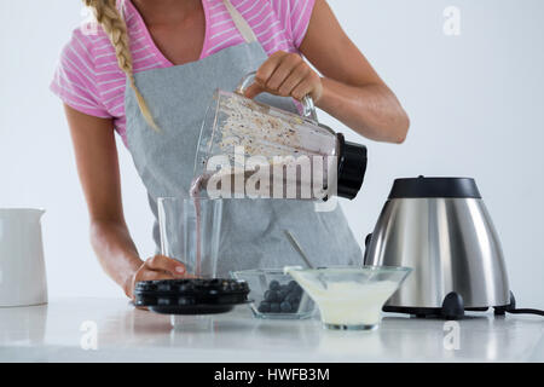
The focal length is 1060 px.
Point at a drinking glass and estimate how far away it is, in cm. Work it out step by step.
Pixel: (191, 232)
Edges: (179, 197), (206, 277)
Span in pixels = √((206 - 179)² + (277 - 197)²) = 84 px
Actual span ≈ 10.1 cm
Depth = focal length × actual span / span in pixels = 1060 × 10.1 / 84 = 127.5 cm
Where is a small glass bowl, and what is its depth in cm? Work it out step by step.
Pixel: (349, 293)
Edges: (285, 271), (393, 293)
Span in pixels = √((393 - 285)² + (293 - 271)²) = 110 px
Actual span ≈ 12.0 cm
Depth = focal length × actual span / span in pixels = 1060 × 12.0 / 110 = 115.6 cm
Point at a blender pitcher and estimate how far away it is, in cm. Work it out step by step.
Pixel: (273, 151)
Edges: (200, 136), (365, 171)
Span in pixels = √((365 - 200)² + (171 - 136)²) = 169 px
Actual span ≈ 22.2 cm
Depth = focal length × actual span / span in pixels = 1060 × 22.2 / 169 = 139.2 cm
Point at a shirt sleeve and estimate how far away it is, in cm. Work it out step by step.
Pixel: (79, 78)
Edges: (74, 32), (87, 114)
Span in pixels = √((87 - 74)² + (114 - 32)²) = 83 px
Actual span ≈ 13.9 cm
Depth = focal length × actual span / span in pixels = 1060 × 13.9 / 83 = 177.5 cm
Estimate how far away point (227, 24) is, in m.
1.73
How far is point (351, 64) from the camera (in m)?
1.71
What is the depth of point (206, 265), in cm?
126.5
